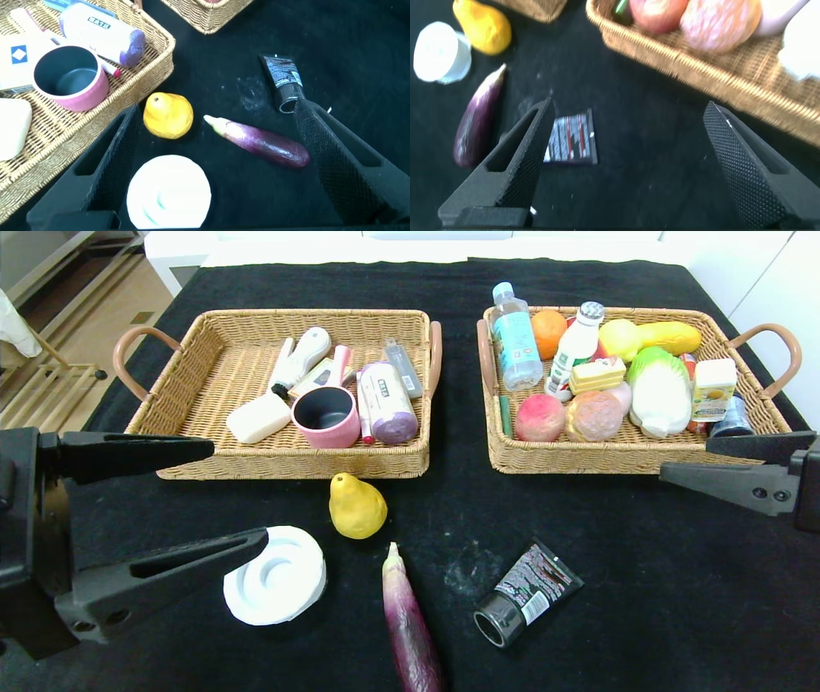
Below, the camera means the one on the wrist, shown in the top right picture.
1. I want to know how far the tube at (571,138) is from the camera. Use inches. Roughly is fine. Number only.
11
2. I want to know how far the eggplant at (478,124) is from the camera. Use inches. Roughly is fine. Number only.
13
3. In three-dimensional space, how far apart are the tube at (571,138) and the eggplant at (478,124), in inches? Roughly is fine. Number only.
6
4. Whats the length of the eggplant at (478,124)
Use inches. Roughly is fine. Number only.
6
